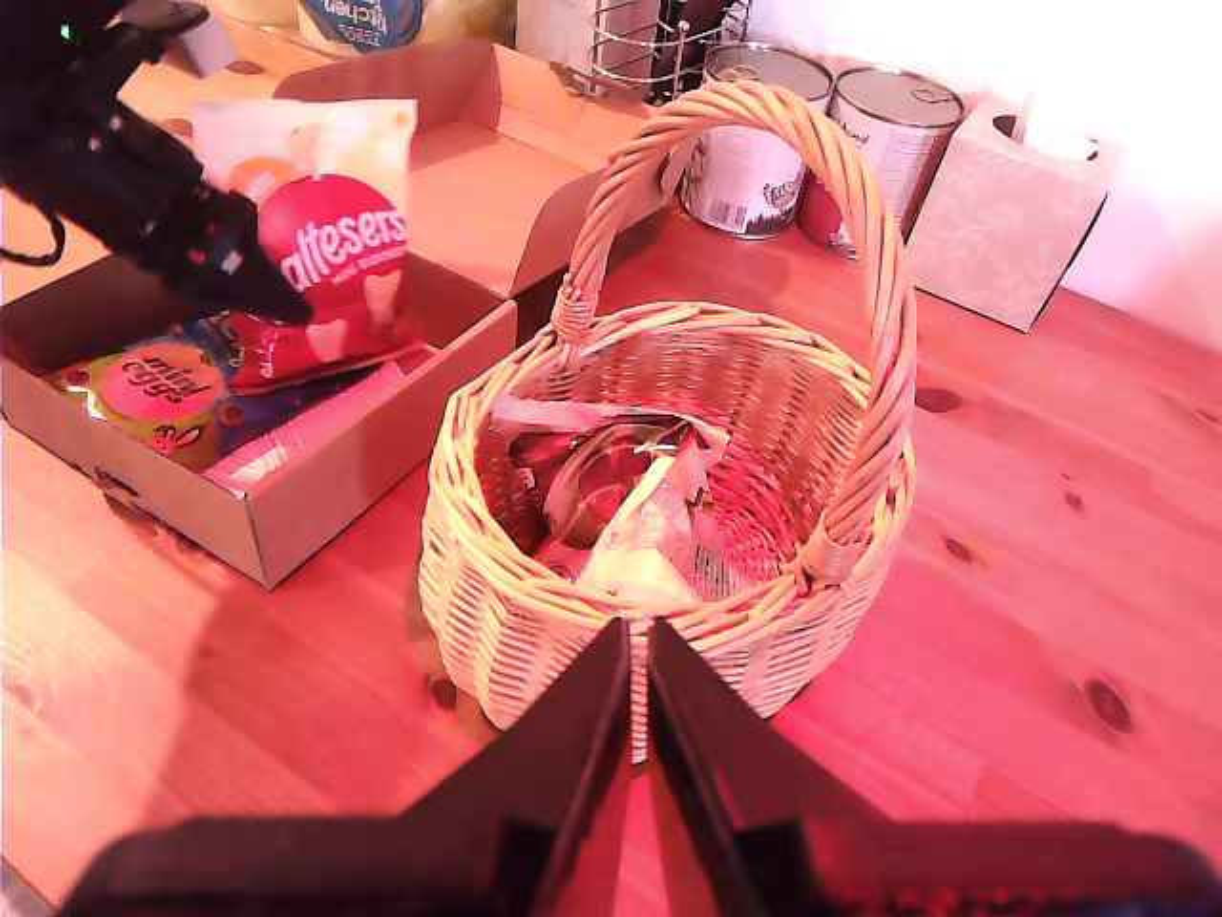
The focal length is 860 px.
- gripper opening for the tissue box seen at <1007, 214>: 11.0 centimetres.
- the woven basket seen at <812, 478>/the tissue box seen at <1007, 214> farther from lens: The tissue box.
